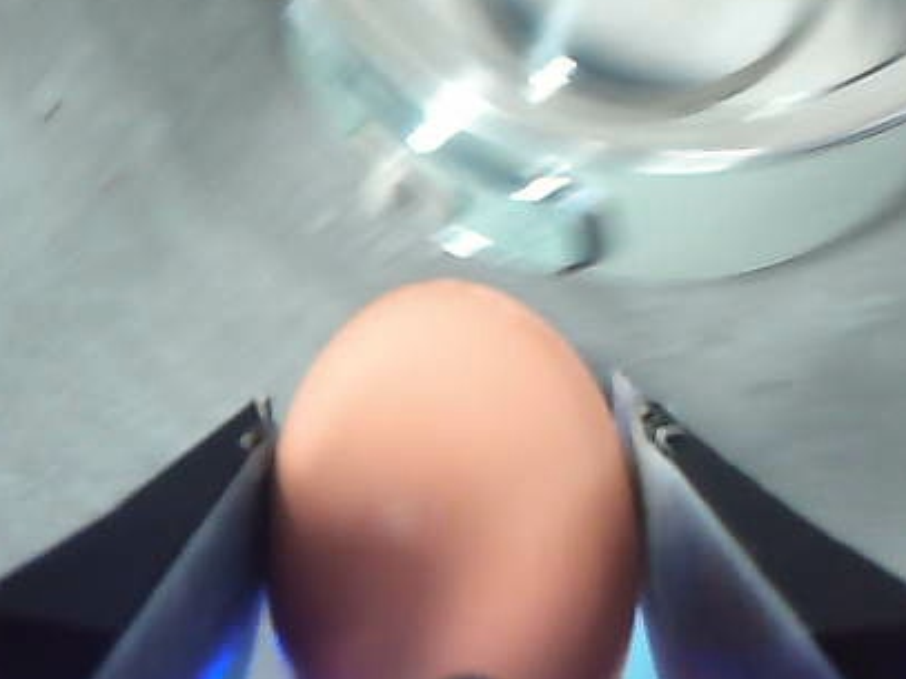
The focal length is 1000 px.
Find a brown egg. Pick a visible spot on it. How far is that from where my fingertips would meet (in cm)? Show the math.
Where the fingertips would meet: pixel (453, 424), depth: about 13.4 cm
Brown egg: pixel (459, 524), depth: about 10.5 cm
Ahead = object depth - fingertip depth = 10.5 - 13.4 = -2.9 cm
Right of the fingertips: about 0.1 cm
Down from the fingertips: about 0.5 cm
Distance = sqrt(ahead^2 + right^2 + down^2) = sqrt((-2.9)^2 + 0.1^2 + 0.5^2) = 2.9 cm
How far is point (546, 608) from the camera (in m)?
0.10
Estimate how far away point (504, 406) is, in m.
0.11
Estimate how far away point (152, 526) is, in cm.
9.3
